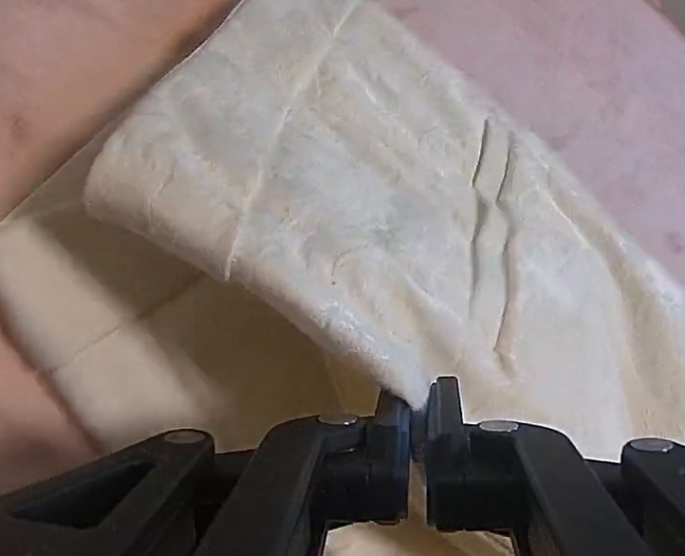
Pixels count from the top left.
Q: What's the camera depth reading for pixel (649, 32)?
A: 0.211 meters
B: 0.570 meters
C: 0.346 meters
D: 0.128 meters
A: B
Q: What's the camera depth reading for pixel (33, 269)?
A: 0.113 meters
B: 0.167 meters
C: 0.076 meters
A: B
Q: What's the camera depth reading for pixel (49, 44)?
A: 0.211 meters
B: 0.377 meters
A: A
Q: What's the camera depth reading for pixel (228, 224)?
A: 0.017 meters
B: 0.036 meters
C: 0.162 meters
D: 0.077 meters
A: C
